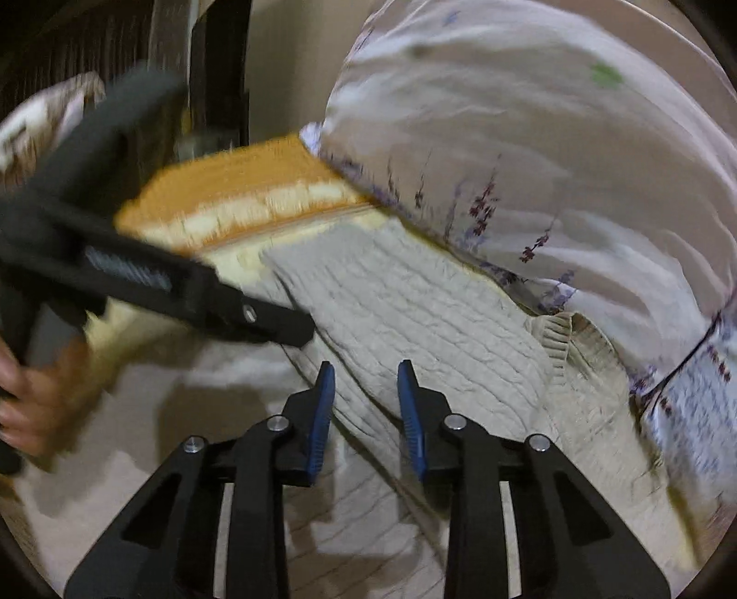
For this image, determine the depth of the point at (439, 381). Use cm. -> 14.8 centimeters.
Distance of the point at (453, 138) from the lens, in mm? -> 191 millimeters.
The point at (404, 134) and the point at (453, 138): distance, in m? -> 0.052 meters.
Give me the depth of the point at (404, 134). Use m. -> 0.223 meters.
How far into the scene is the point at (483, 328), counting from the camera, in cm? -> 18.1 centimeters.
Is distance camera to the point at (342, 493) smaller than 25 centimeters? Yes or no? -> Yes.
